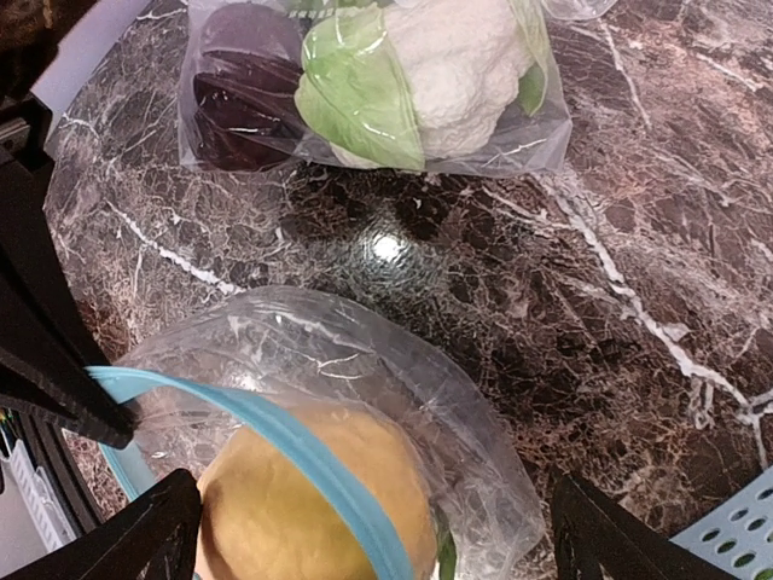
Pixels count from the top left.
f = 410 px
Which way is the fruit at (x=279, y=521) from the fingertips, left or right, and how far? Tell me briefly.
2.2 centimetres to the left, more or less.

Tell me which way, left or right, the TCP should go for the white cauliflower at (x=465, y=54). Tell me briefly.
Looks like right.

Which one, up or down in the camera frame, makes the tool point straight at the white cauliflower at (x=465, y=54)? Tell me briefly.
Head up to aim at the white cauliflower at (x=465, y=54).

How far must the end effector move forward until its tips are level with the white cauliflower at (x=465, y=54)? Tell me briefly.
8.6 centimetres in the pointing direction.

Need depth of the fruit at (x=279, y=521) from the camera. Tell me briefly.
It's roughly 8.1 centimetres from the lens.

